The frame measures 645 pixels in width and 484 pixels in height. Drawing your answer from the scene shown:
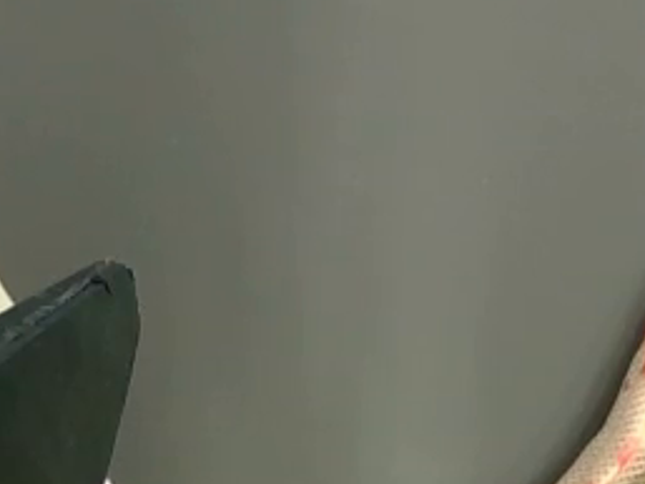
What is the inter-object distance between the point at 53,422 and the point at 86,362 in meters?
0.013

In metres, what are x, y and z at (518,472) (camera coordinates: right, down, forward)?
(0.091, 0.106, 0.456)

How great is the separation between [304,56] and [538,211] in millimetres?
138

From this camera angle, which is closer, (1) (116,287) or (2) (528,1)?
(1) (116,287)

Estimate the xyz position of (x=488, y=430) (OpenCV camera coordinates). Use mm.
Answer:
(77, 86, 456)

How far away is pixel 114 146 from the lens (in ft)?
1.442

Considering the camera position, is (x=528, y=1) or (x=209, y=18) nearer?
(x=209, y=18)

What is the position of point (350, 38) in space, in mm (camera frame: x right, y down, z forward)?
(14, -99, 473)

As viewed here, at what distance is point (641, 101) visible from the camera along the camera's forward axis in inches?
19.85

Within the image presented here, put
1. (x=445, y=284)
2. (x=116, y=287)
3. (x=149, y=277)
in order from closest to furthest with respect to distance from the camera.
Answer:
(x=116, y=287) → (x=149, y=277) → (x=445, y=284)

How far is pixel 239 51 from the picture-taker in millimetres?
459

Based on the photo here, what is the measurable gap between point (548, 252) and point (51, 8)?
0.259m

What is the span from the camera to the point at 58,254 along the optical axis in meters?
0.427

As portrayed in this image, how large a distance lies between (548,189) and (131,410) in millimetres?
223

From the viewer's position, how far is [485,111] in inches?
19.01

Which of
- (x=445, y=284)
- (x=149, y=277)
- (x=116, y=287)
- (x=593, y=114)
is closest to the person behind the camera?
(x=116, y=287)

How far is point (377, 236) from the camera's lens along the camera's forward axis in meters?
0.460

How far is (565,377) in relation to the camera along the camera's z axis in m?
0.469

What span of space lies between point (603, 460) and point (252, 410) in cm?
15.9

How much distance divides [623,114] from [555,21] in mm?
61

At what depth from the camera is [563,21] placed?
0.502m

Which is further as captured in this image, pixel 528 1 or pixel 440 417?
pixel 528 1

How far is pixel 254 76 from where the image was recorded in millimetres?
459
